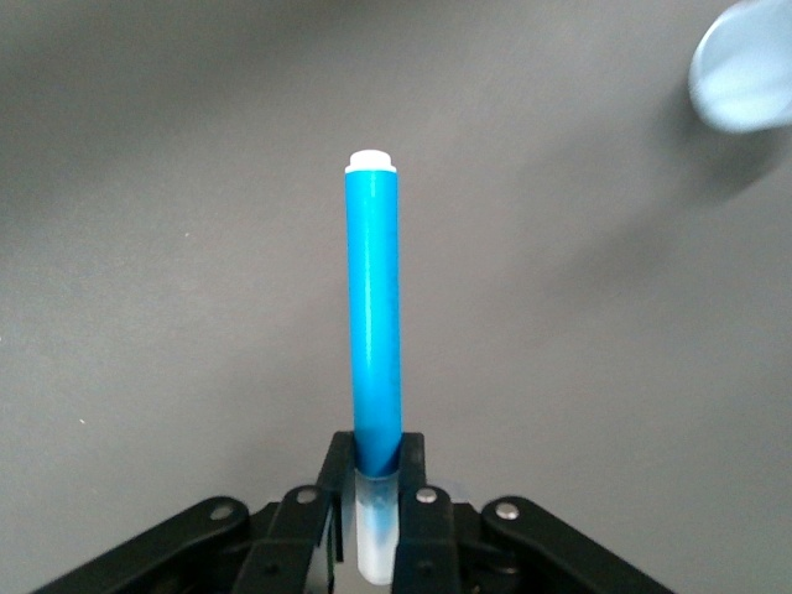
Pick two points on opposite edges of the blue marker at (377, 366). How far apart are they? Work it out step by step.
Real span ~ 1.5 cm
Endpoints: (351, 367), (398, 366)
Span in the image = sqrt((398 - 351)**2 + (367 - 366)**2) = 47 px
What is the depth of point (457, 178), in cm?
33.8
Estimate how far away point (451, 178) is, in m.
0.34
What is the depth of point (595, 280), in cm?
35.7
